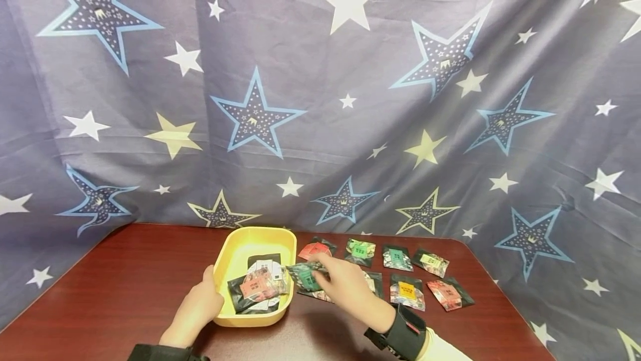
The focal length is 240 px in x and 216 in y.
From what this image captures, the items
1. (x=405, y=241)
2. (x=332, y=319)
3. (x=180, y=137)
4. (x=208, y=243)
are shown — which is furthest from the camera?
(x=405, y=241)

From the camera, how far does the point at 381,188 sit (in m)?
0.68

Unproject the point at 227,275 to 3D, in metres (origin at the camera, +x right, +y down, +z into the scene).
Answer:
(-0.231, 0.233, 0.542)

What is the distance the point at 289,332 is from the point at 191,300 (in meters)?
0.19

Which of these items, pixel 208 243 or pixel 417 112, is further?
pixel 208 243

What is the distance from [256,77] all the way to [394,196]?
17.65 inches

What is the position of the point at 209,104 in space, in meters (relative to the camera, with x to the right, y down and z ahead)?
(-0.252, -0.175, 0.505)

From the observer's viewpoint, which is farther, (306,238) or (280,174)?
(306,238)

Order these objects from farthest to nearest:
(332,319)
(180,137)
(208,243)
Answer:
(208,243)
(180,137)
(332,319)

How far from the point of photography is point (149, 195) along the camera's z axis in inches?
25.08

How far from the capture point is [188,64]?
46.6 centimetres

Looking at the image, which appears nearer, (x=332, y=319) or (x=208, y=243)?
(x=332, y=319)

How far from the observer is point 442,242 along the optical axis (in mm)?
767

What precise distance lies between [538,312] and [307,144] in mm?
634

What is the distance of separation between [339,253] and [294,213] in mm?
172

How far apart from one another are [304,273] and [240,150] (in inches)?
12.33

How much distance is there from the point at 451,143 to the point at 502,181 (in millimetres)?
226

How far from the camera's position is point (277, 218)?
67.1cm

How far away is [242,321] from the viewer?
1.445ft

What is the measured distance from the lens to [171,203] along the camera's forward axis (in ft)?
2.12

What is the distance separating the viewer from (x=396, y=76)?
18.81 inches

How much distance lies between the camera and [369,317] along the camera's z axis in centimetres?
35.8

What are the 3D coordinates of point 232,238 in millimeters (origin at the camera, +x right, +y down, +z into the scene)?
(-228, 147, 564)
